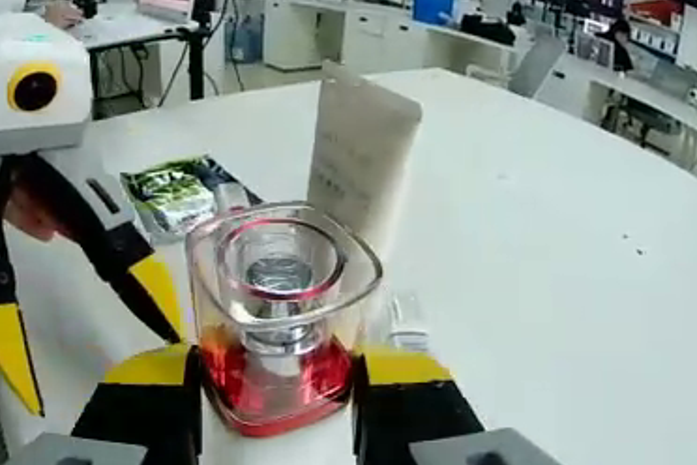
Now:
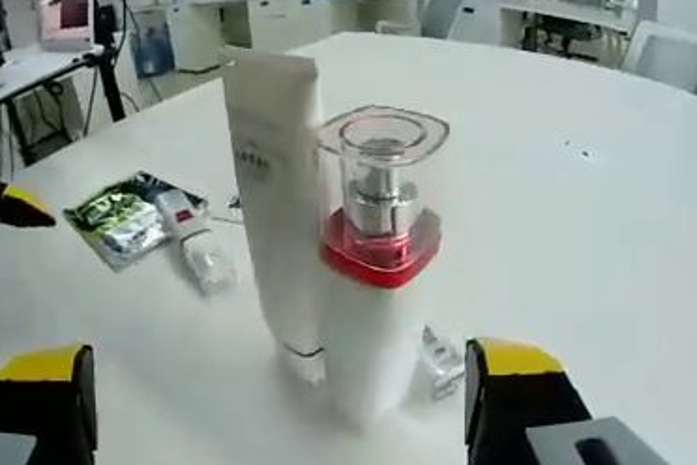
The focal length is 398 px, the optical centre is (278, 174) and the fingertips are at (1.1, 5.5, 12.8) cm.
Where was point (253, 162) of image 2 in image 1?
[330, 185]
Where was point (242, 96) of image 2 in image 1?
[335, 119]
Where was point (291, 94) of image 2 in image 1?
[388, 131]
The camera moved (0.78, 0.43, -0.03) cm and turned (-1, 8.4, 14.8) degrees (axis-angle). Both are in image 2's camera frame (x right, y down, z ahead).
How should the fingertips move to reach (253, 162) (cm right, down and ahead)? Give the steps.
Match in image 1: (330, 185)
Lens distortion: small
Corrected for the turn = (330, 185) rotated by (1, -8.4, -14.8) degrees = (272, 172)
Shift in x = 272 − 253 = 19 px
Pixels from centre = 272 − 278 = -6 px
Depth = (focal length × move right − pixels from centre × move ahead) ÷ shift = (398 × 0.78 − (-6) × (-0.03)) ÷ 19 = (310.44 − 0.18) ÷ 19 = 310.26 ÷ 19 = 16.3 cm
Right of the camera = (x − centre x) × depth ÷ focal length = (253 − 278) × 16.3 ÷ 398 = -1.0 cm
Down from the camera = (y − centre y) × depth ÷ focal length = (162 − 174) × 16.3 ÷ 398 = -0.5 cm
Offset = (right, down, depth) − fingertips = (-1.0, -0.5, 16.3) − (1.1, 5.5, 12.8) = (-2.1, -6.0, 3.5) cm
If I closed now, would that point be between the fingertips? no
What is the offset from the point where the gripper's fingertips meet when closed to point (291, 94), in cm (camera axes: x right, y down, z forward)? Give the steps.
Match in image 1: (388, 131)
Lens distortion: too large to triangulate
Depth ≈ 13.4 cm
Right of the camera = (x − centre x) × depth ÷ focal length = (291 − 278) × 13.4 ÷ 398 = 0.4 cm
Down from the camera = (y − centre y) × depth ÷ focal length = (94 − 174) × 13.4 ÷ 398 = -2.7 cm
Offset = (right, down, depth) − fingertips = (0.4, -2.7, 13.4) − (1.1, 5.5, 12.8) = (-0.7, -8.2, 0.6) cm
If I closed now, would that point be between the fingertips? no
